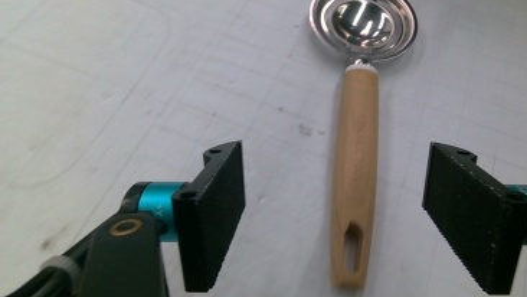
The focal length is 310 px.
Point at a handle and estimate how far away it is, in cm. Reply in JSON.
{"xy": [354, 173], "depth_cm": 16.2}
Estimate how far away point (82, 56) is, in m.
0.206
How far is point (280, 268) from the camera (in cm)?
15.7
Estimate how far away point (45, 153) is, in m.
0.177
